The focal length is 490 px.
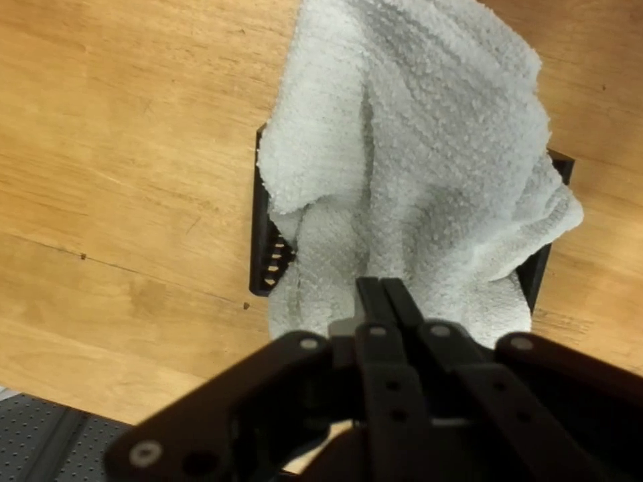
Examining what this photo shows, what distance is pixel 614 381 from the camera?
4.32 inches

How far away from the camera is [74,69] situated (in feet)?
1.083

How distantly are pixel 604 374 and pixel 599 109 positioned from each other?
0.274m

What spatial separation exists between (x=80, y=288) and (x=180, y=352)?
0.316 feet

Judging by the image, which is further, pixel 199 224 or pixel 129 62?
pixel 199 224

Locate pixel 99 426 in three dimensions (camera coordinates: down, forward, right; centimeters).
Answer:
(40.2, 103.3, -48.0)

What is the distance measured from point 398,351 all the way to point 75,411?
1.078 metres

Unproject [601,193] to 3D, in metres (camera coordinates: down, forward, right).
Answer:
(-0.033, 0.350, 0.191)

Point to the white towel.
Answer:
[430, 140]

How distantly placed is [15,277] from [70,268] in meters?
0.049

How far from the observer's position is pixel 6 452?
2.933 feet

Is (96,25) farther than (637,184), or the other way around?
(637,184)

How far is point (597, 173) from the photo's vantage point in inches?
13.59

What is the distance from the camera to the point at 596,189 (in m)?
0.349

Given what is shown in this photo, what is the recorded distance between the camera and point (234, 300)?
38.6cm

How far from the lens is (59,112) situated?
340mm

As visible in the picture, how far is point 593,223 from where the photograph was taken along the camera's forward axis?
1.172 feet
